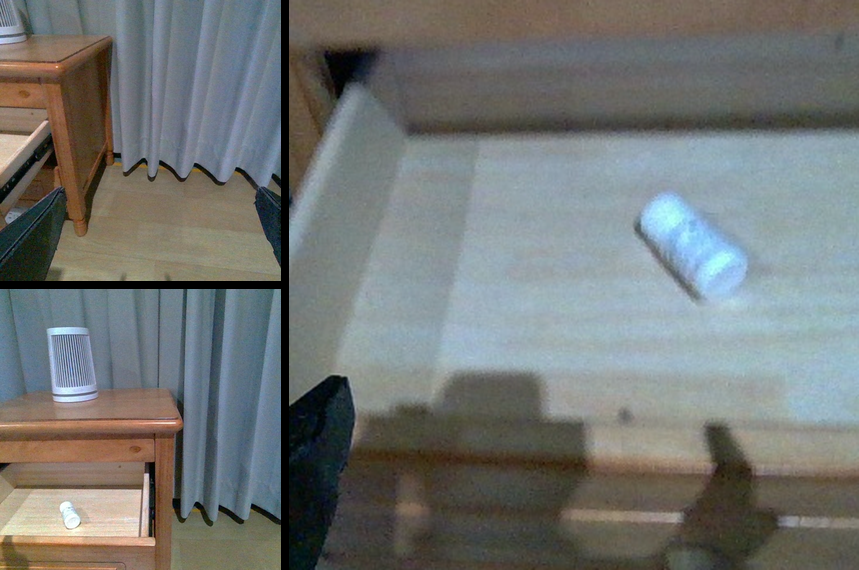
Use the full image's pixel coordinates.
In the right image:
To line up with the bottle at [694, 245], the gripper must shift right.
Projected onto the approach axis, the distance from the fingertips to the bottle at [694, 245] comes to 21.8 cm.
